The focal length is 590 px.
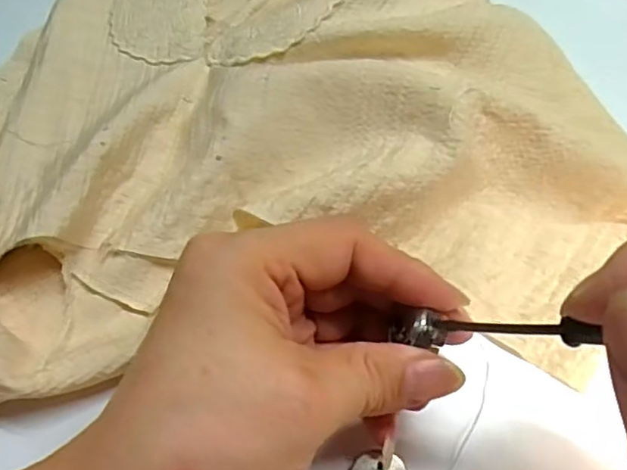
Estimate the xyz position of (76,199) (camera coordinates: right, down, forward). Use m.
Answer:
(-0.098, -0.015, 0.238)

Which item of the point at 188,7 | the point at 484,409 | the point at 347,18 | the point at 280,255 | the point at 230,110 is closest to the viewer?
the point at 280,255

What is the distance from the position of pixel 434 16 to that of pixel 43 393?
0.237m

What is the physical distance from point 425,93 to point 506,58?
2.74 inches

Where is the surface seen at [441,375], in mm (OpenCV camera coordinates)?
(40, 44, 192)

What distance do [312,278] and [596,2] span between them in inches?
10.42

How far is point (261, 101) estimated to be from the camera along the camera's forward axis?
0.256 m

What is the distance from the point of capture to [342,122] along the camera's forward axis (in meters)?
0.262

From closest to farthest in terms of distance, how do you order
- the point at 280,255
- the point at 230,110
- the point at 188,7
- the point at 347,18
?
the point at 280,255, the point at 230,110, the point at 347,18, the point at 188,7

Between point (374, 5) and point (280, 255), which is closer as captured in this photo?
point (280, 255)

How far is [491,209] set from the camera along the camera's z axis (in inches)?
10.33

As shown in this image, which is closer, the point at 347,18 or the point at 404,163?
the point at 404,163

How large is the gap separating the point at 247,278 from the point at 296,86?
116mm

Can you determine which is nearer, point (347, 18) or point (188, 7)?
point (347, 18)

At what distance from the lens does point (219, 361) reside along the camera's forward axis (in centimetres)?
16.1

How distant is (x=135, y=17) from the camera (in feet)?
1.057

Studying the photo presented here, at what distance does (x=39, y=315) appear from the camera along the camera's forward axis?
0.794ft

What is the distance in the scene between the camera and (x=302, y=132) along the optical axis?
0.865 feet

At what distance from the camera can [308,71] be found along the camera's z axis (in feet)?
0.844

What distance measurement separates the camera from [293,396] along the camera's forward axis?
0.158 metres

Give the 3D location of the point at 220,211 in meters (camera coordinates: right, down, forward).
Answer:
(-0.041, -0.011, 0.255)

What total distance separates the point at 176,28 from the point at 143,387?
0.216 m

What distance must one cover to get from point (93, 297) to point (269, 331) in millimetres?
107
